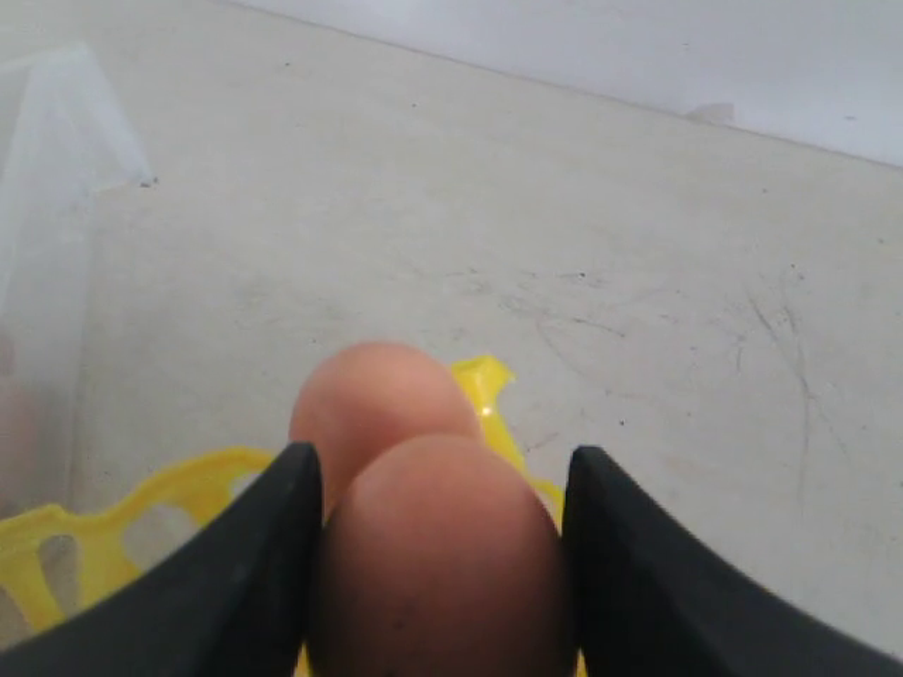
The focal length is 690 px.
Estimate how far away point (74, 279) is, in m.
0.304
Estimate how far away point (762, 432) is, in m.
0.198
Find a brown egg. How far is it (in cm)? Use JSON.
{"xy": [440, 581], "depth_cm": 9.0}
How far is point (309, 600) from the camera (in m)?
0.103
